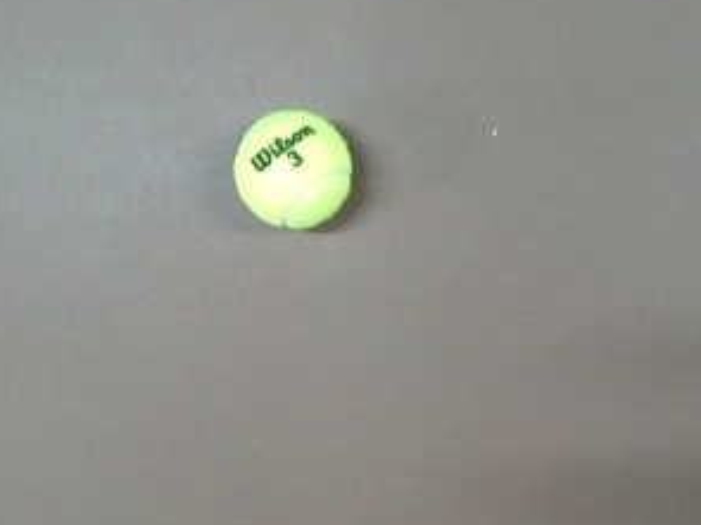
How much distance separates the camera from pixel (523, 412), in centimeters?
58.3 centimeters.
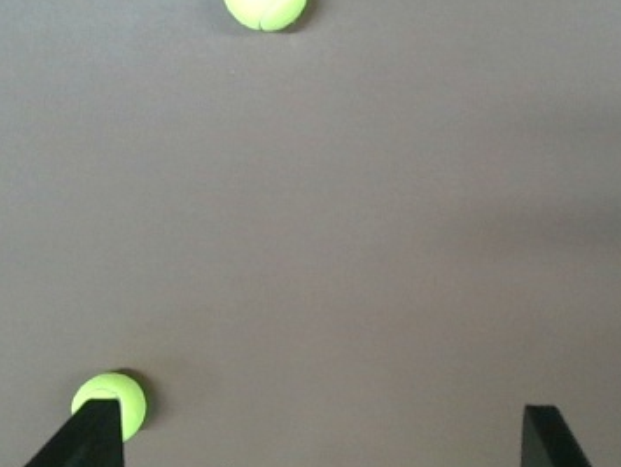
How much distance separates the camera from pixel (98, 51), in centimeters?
61.2 centimeters.
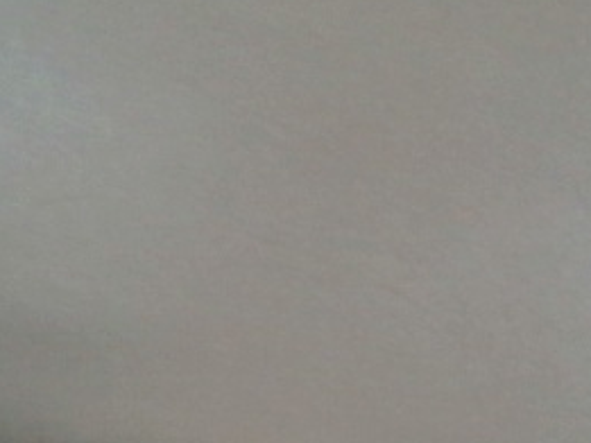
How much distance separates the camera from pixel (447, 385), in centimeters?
37.1 centimeters.
